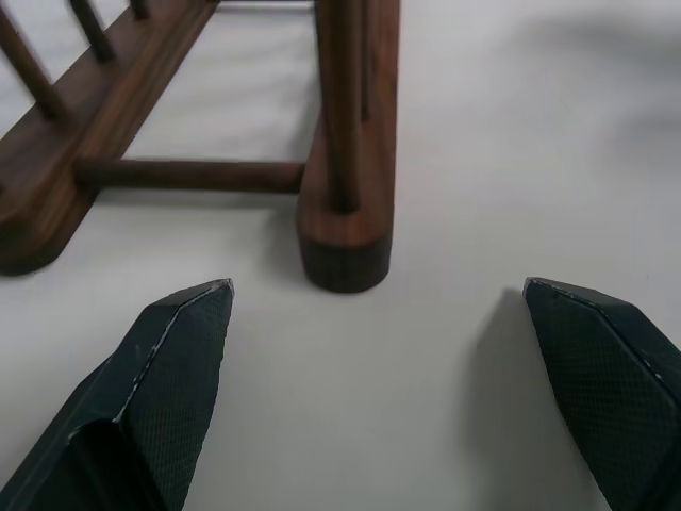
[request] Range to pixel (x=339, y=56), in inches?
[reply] Approximately 2.8 inches.
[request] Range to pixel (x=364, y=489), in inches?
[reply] Approximately 3.2 inches.
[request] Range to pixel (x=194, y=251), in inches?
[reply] Approximately 4.6 inches.
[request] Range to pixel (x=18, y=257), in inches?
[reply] Approximately 4.4 inches.
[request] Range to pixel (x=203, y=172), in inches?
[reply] Approximately 4.8 inches.
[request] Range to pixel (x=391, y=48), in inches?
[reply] Approximately 5.8 inches.
